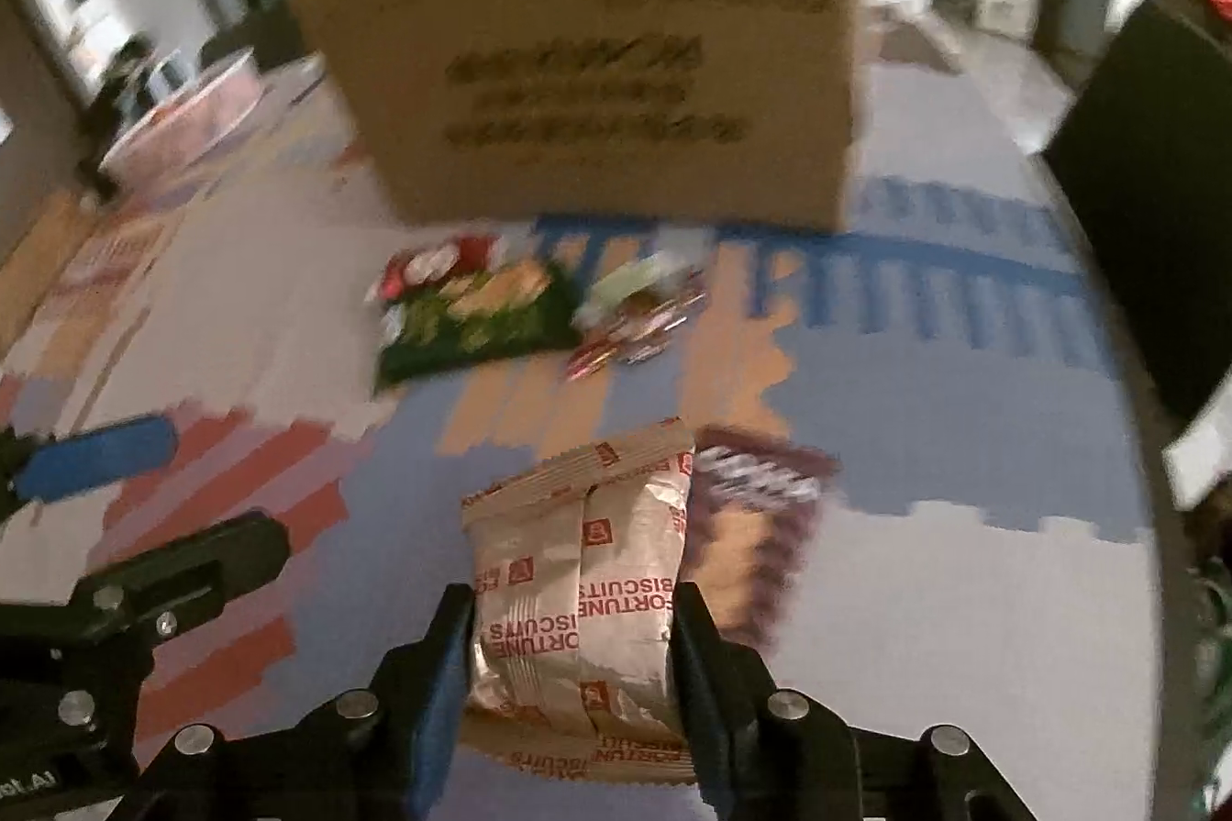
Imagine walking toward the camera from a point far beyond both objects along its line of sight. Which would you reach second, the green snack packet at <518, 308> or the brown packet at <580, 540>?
the brown packet
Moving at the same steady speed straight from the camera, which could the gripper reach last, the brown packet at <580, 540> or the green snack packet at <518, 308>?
the green snack packet
